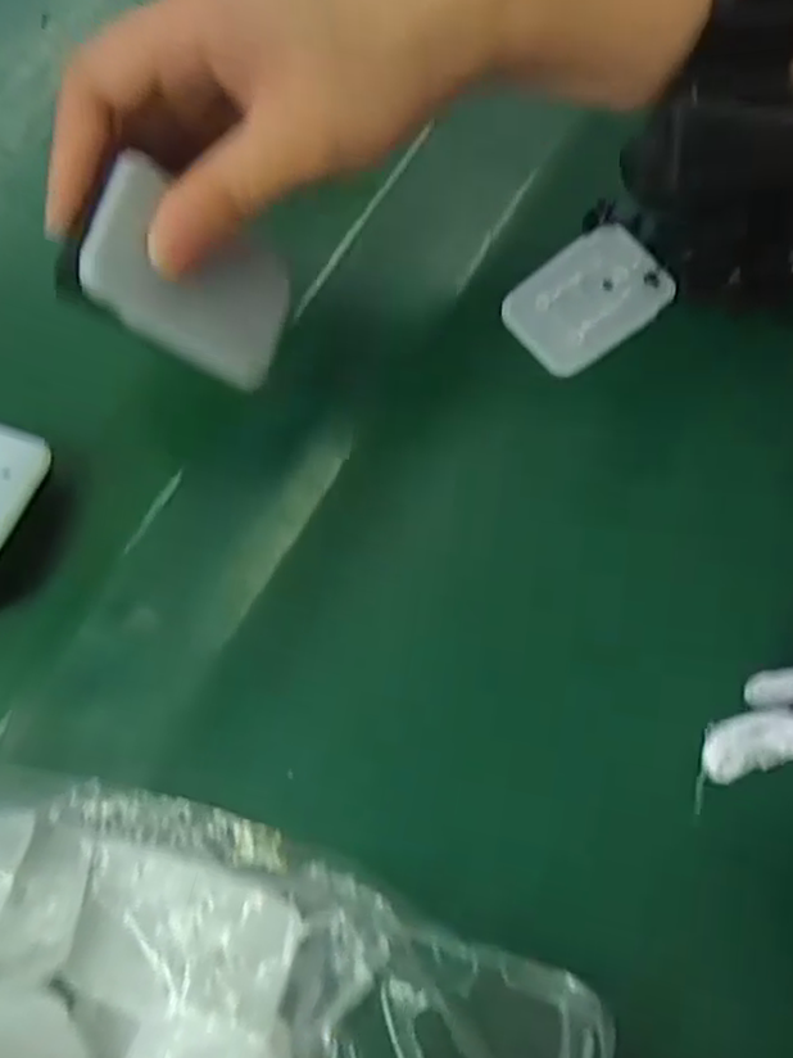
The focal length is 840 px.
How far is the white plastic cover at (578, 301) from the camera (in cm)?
35.1
